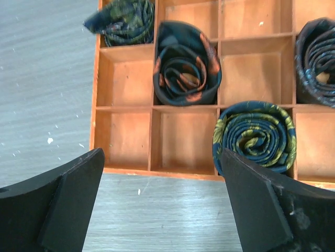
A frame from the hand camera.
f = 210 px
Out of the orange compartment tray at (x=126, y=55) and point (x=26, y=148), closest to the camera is the orange compartment tray at (x=126, y=55).
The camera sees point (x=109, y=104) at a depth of 31.9 cm.
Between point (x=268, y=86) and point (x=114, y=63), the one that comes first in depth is point (x=268, y=86).
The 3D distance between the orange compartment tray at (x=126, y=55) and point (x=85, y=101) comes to 10.7 cm.
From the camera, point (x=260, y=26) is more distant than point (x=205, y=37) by 5.2 cm.
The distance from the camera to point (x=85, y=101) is 34.6 cm.
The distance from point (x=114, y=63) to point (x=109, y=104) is 6.8 cm.
